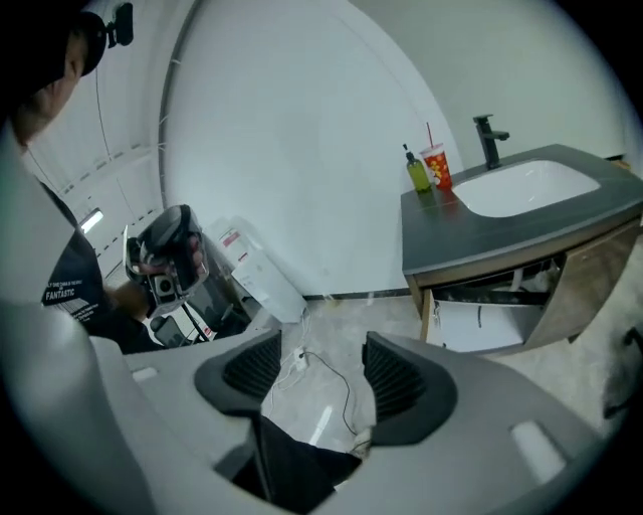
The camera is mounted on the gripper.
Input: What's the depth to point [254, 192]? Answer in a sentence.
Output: Point [254, 192] sits 96.1 cm from the camera.
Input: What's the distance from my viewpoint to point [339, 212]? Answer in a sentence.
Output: In camera coordinates, point [339, 212] has a depth of 81.7 cm.
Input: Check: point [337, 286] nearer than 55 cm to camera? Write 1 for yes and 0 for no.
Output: 0
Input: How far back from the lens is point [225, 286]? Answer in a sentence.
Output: From the look of it, point [225, 286] is 184.1 cm from the camera.
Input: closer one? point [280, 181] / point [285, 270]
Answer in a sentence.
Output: Point [280, 181] and point [285, 270] differ in depth, and the closer of them is point [280, 181].
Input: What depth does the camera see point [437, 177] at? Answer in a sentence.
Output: Point [437, 177] lies at roughly 39.8 cm from the camera.
